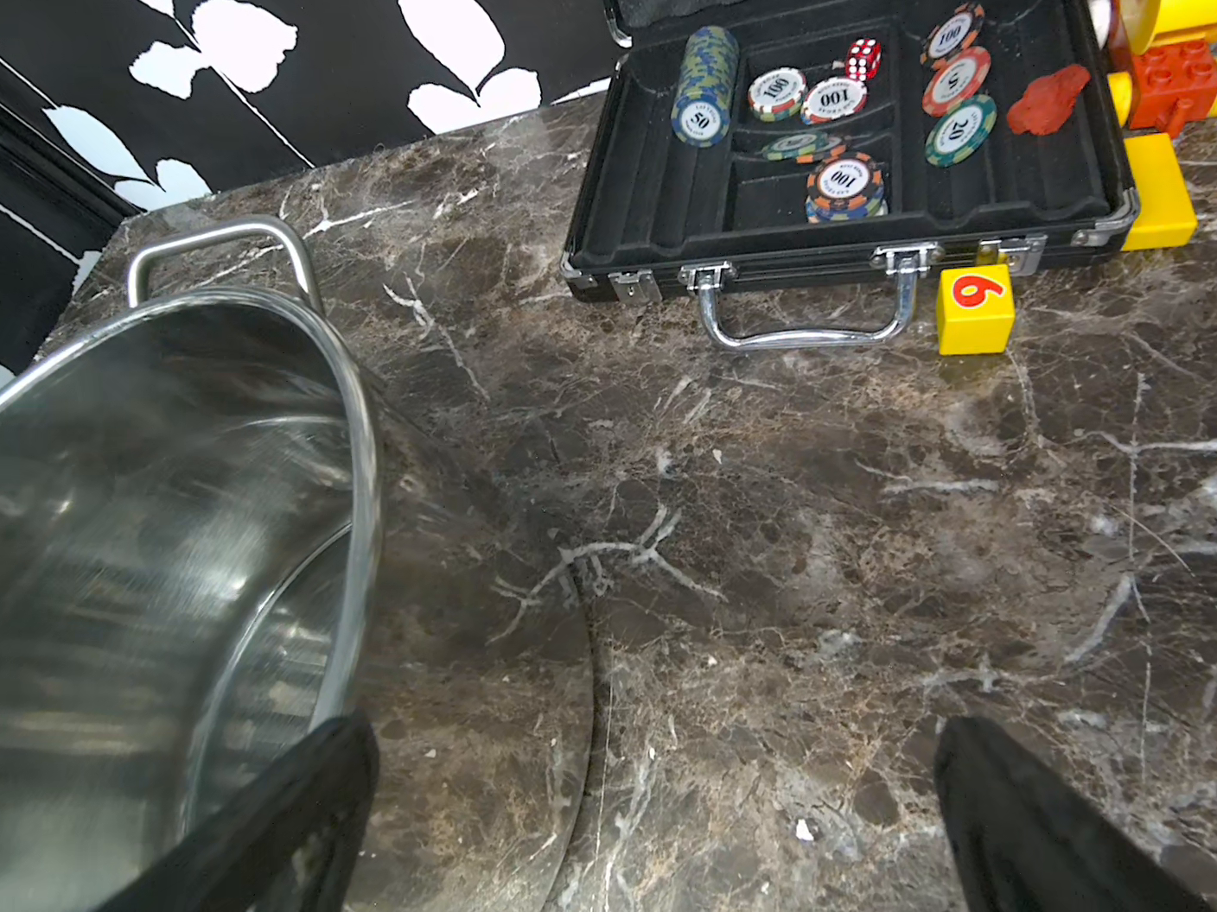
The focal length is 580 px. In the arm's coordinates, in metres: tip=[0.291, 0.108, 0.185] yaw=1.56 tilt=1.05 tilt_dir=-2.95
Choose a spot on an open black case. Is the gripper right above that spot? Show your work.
Open black case: at (770, 257)
Spot straight below the gripper: (791, 771)
Gap right in the image: about 0.020 m (measured parallel to the ground, though from here the point appears left of the landing spot)
Gap up in the image: about 0.216 m
Image right, in the arm's axes = (cos(yaw), sin(yaw)) = (cos(1.56), sin(1.56)) = (0.011, 1.000)
Image up, in the arm's axes = (-sin(yaw), cos(yaw)) = (-1.000, 0.011)
Move = gap right * image right + gap up * image up = 0.020 * (0.011, 1.000) + 0.216 * (-1.000, 0.011) = (-0.216, 0.022) m
New position = tip + move = (0.291, 0.108) + (-0.216, 0.022) = (0.075, 0.130) m
Distance to move = sqrt((-0.216)^2 + 0.022^2) = 0.217 m
Lined up (within 0.02 m)? 0.217 >= 0.02, so no
